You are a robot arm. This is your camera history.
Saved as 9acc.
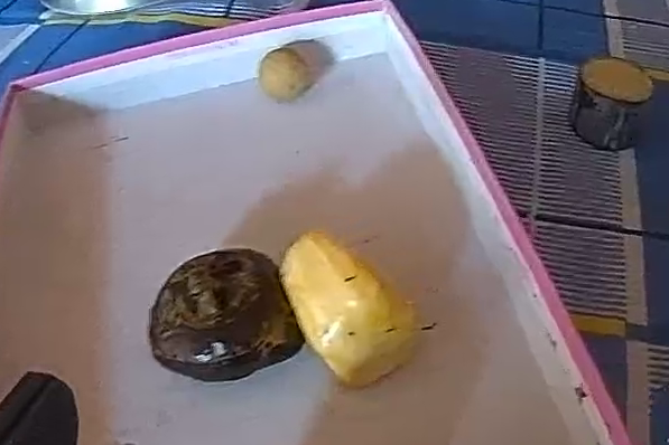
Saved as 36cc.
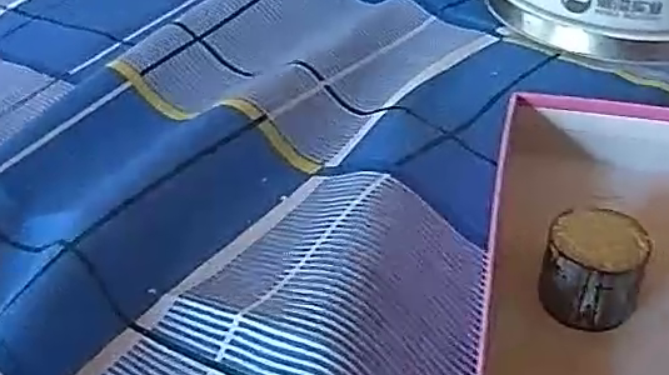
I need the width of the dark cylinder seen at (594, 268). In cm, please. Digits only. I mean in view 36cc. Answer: 3.4
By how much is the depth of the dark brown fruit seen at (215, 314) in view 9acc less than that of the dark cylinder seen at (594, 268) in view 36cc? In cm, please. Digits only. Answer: 4.0
